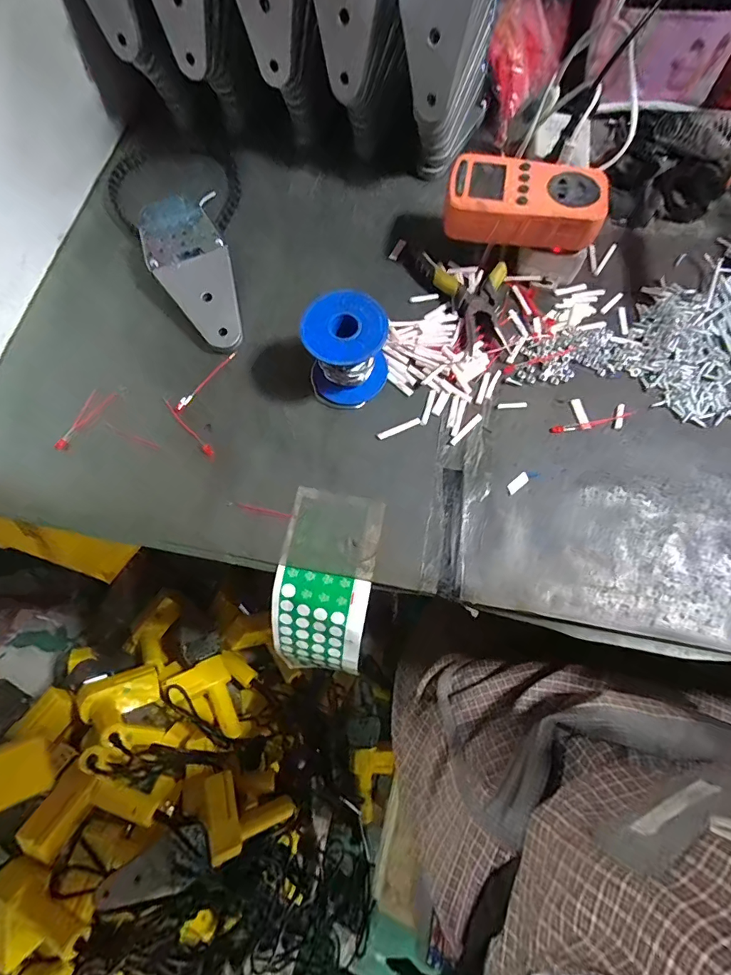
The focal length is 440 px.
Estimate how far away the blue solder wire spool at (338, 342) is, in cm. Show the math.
Opposite edges: (344, 289), (344, 408)
Actual span ≈ 9.3 cm
Span in pixels = 408 - 289 = 119 px
Distance = focal length · actual span / span in pixels = 440 · 9.3 / 119 = 34.4 cm
